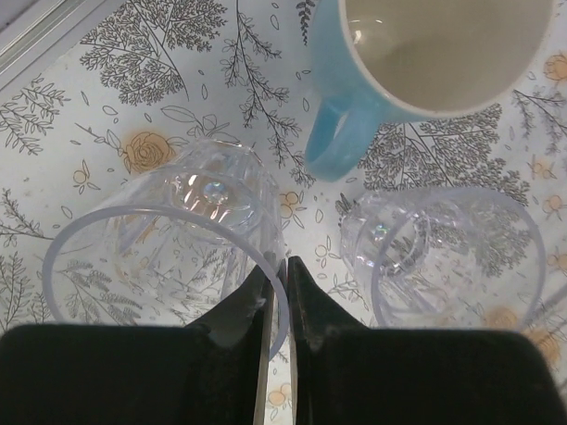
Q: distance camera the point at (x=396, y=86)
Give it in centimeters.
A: It's roughly 21.7 cm from the lens.
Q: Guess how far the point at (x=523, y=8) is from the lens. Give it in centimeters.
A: Somewhere near 12.9 cm.
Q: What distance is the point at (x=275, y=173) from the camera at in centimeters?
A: Somewhere near 23.0 cm.
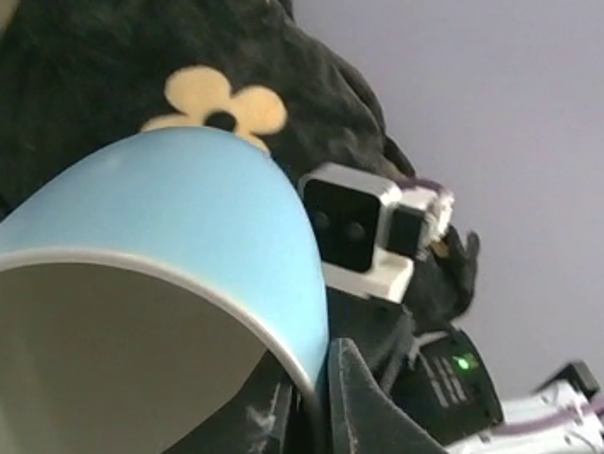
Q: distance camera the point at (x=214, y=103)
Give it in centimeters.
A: It's roughly 54.4 cm from the lens.
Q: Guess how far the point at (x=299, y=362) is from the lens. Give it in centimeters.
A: Somewhere near 11.3 cm.
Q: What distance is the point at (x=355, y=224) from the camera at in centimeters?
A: Somewhere near 30.7 cm.
